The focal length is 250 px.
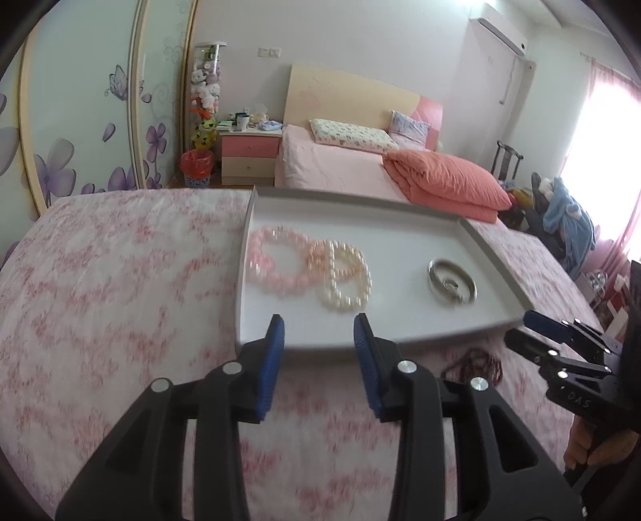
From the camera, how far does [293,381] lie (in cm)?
15.9

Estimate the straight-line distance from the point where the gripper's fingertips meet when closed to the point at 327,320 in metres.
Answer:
0.076

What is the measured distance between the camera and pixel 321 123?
1.713 m

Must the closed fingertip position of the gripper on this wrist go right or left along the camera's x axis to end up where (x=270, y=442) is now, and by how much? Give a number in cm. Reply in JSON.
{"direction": "left", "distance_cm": 3.1}

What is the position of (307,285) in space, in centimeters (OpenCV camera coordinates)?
(-1.1, 2.1, 22.3)

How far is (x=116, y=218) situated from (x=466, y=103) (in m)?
3.005

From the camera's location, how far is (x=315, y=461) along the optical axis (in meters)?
0.118

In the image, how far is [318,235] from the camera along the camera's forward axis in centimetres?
29.1

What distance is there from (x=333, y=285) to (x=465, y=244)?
0.851 feet

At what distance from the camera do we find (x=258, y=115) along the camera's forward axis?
171.3 centimetres

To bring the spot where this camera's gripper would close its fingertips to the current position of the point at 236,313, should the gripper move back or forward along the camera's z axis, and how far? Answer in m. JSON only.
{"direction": "forward", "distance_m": 0.025}

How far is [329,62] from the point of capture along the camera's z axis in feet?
5.168

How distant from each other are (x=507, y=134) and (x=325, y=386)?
3504 millimetres

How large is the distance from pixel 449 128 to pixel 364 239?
266.5 cm

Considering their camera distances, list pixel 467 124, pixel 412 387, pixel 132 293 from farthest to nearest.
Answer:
pixel 467 124 > pixel 132 293 > pixel 412 387

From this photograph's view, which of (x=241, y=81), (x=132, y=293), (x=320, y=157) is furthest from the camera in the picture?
(x=241, y=81)

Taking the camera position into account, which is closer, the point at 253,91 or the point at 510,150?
the point at 253,91

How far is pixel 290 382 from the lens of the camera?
0.158 m

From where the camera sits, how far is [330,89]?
169.5 centimetres

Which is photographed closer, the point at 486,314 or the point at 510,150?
the point at 486,314

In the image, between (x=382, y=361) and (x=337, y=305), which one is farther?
(x=337, y=305)

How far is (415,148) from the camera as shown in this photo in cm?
188.5

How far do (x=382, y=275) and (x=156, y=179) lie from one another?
5.786 ft

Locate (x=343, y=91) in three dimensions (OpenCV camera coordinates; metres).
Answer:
(0.205, -1.442, 1.718)

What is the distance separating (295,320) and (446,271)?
0.206 metres

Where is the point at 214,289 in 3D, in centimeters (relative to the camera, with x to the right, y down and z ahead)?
(-9.4, 2.5, 20.5)

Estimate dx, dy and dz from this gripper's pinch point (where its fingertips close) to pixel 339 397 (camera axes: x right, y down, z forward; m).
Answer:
(0.014, 0.062, 0.025)
